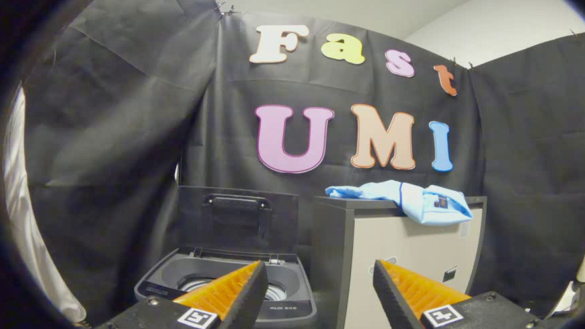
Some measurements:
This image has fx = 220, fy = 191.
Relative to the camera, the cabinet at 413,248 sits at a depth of 34.0 cm.
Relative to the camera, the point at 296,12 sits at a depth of 121.3 cm.
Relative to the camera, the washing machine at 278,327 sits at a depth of 29.8 cm.
